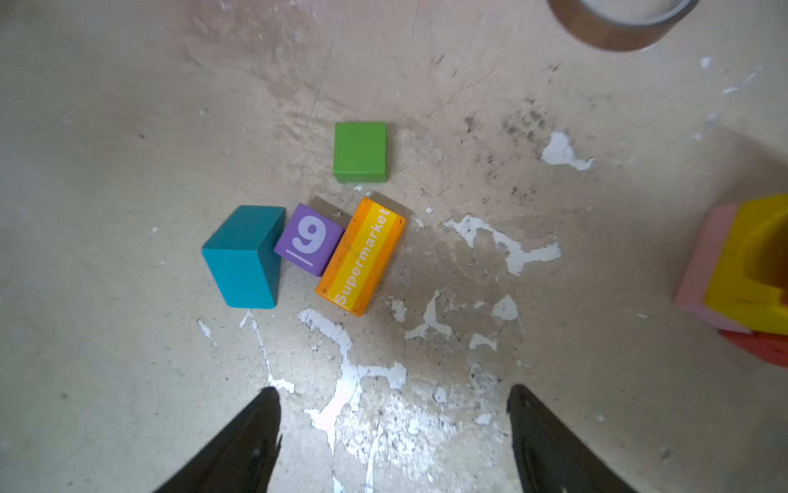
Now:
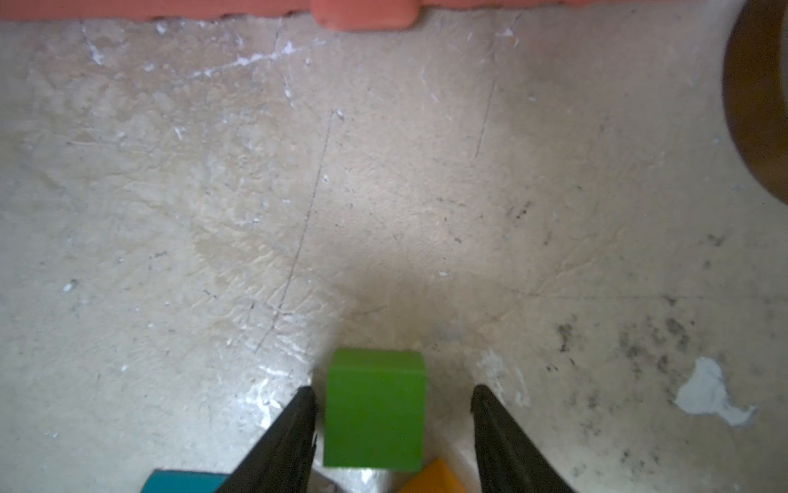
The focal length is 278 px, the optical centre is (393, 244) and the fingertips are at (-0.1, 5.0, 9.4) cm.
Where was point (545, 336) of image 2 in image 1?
[458, 124]
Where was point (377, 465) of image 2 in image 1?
[363, 172]
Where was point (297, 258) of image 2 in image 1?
[319, 90]
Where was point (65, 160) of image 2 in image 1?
[205, 53]
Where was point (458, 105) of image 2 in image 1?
[401, 13]
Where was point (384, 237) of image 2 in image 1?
[365, 77]
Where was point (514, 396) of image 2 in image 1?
[443, 158]
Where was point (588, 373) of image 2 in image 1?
[485, 143]
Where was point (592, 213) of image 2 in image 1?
[478, 58]
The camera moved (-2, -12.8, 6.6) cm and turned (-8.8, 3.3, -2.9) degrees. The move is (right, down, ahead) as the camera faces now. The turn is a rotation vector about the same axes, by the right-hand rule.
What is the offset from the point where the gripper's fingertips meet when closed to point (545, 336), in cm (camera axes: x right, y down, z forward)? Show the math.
Same point in image 1: (458, 124)
Lens distortion: small
Corrected for the turn = (458, 124) rotated by (8.8, -3.3, 2.9) degrees = (453, 75)
Shift in y = 75 - 336 = -261 px
Pixels from centre = 75 - 244 = -169 px
Depth = (focal length * move down - pixels from centre * move ahead) / shift = (278 * (-12.8) - (-169) * 6.6) / (-261) = (-3558.4 - (-1115.4)) / (-261) = -2443 / (-261) = 9.4 cm
Right of the camera: about 5.1 cm
Down from the camera: about 2.9 cm
From the fingertips = (right, down, depth) - fingertips = (5.1, 2.9, 9.4) - (-0.1, 5.0, 9.4) = (5.2, -2.1, 0.0) cm
Would closing now pinch that exact spot? no
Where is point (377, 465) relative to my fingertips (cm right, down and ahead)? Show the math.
Same point in image 1: (363, 172)
Lens distortion: small
Corrected for the turn = (363, 172) rotated by (8.8, -3.3, 2.9) degrees = (350, 121)
Shift in y = 121 - 465 = -344 px
Pixels from centre = 121 - 244 = -123 px
Depth = (focal length * move down - pixels from centre * move ahead) / shift = (278 * (-12.8) - (-123) * 6.6) / (-344) = (-3558.4 - (-811.8)) / (-344) = -2746.6 / (-344) = 8.0 cm
Right of the camera: about -0.5 cm
Down from the camera: about 5.9 cm
From the fingertips = (right, down, depth) - fingertips = (-0.5, 5.9, 8.0) - (-0.1, 5.0, 9.4) = (-0.4, 0.9, -1.4) cm
Would closing now pinch that exact spot? yes
